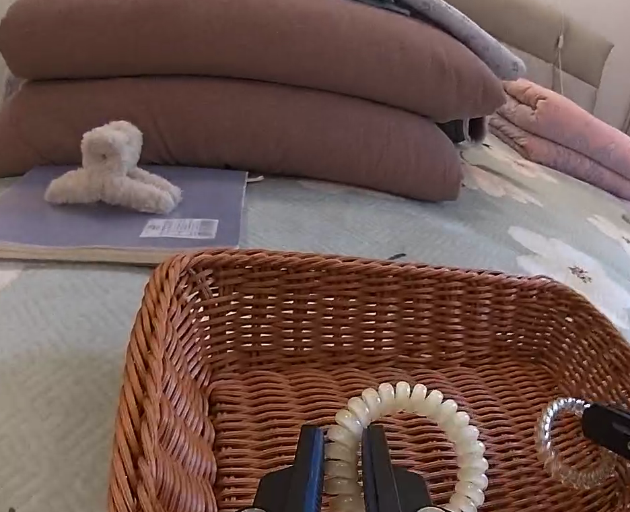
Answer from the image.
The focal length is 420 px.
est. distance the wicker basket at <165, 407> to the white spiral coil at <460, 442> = 10.2 centimetres.
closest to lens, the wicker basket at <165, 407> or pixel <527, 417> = The wicker basket at <165, 407>.
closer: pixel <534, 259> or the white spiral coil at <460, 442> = The white spiral coil at <460, 442>.
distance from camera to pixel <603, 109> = 171.6 centimetres.
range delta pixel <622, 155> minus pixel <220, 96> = 61.7 centimetres.
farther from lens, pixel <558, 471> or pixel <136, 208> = Pixel <136, 208>.
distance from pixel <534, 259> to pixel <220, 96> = 40.6 centimetres.
